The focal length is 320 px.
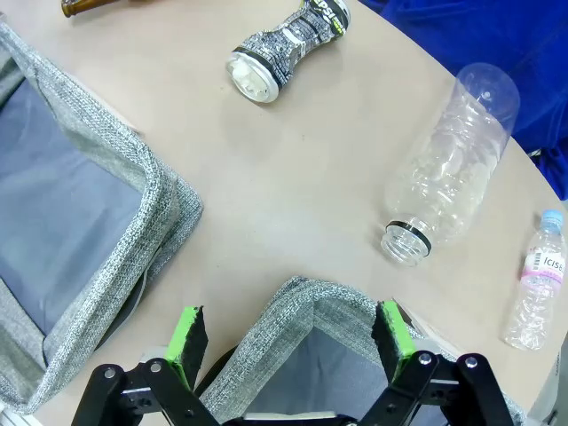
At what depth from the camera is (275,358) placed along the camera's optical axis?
24.5 centimetres

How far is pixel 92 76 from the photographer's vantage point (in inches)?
10.55

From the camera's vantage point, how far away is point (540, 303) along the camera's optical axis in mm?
310

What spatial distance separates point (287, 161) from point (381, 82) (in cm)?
14.3

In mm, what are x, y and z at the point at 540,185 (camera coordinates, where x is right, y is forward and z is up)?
(352, 339, 46)

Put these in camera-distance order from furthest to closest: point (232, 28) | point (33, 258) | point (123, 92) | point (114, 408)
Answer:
point (232, 28) → point (123, 92) → point (33, 258) → point (114, 408)

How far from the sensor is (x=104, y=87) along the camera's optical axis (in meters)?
0.268

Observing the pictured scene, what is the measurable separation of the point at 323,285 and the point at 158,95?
232mm

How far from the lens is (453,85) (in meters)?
0.336

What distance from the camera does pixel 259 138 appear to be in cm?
28.4

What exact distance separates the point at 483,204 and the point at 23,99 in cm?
52.1

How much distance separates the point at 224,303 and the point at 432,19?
0.417m

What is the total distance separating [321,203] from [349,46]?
18.6 cm

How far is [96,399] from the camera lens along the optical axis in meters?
0.071

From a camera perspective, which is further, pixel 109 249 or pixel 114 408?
pixel 109 249

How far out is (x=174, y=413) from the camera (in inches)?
2.79

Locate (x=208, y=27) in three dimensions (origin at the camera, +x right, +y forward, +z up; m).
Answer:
(-0.082, 0.295, 0.207)

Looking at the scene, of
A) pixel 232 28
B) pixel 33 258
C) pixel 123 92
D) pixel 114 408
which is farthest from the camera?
pixel 232 28

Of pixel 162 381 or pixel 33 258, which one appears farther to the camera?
pixel 33 258

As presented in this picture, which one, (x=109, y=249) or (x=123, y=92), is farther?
(x=123, y=92)

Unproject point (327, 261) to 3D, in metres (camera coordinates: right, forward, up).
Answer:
(0.038, 0.276, -0.036)

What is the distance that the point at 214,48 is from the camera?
11.49 inches

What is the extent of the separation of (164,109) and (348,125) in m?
0.177
